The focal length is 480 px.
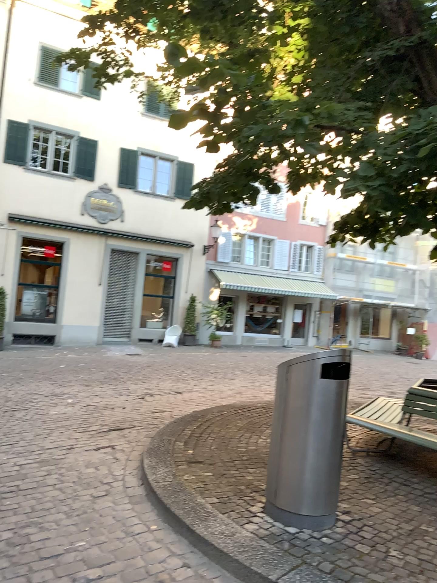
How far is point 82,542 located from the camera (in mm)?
3004

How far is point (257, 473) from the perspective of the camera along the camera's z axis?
13.3 feet

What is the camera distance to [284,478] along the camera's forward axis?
3.26 metres

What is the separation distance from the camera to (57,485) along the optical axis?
385cm

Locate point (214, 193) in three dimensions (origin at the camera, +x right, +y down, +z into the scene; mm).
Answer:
(-34, -836, 4426)

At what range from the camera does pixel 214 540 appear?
2918mm

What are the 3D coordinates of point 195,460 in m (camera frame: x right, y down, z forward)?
(-0.20, 1.56, 4.32)

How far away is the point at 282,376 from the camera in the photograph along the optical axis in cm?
331

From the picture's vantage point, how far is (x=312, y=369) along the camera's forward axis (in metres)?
3.26

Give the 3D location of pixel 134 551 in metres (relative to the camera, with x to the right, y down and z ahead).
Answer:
(-0.50, 1.60, 2.92)

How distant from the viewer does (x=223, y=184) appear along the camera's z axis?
175 inches

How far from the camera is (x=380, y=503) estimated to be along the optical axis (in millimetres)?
3594

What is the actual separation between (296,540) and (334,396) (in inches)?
35.2

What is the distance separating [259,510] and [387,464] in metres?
1.75
